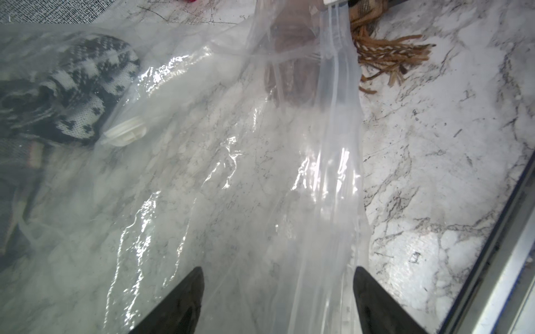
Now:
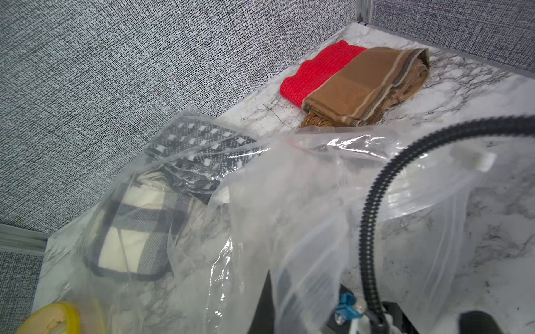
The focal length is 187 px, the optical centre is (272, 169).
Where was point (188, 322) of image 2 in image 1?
[63, 304]
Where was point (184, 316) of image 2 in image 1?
[56, 300]
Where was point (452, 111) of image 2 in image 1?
out of view
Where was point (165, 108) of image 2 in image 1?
out of view
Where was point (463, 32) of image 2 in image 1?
out of view
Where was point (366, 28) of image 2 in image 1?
out of view
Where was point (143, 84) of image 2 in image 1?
out of view
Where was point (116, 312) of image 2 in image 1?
out of view
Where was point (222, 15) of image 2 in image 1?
out of view
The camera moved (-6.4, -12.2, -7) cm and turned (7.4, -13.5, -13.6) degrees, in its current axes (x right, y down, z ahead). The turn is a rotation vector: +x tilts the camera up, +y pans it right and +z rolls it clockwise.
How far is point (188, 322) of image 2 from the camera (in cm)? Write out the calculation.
Match in image 1: (63, 304)
Lens distortion: small, but non-square pixels can throw off triangulation
Depth by eye ≈ 30.3 cm
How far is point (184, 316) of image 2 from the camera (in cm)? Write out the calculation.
Match in image 1: (56, 300)
Lens distortion: small, but non-square pixels can throw off triangulation
Depth by eye ≈ 30.8 cm
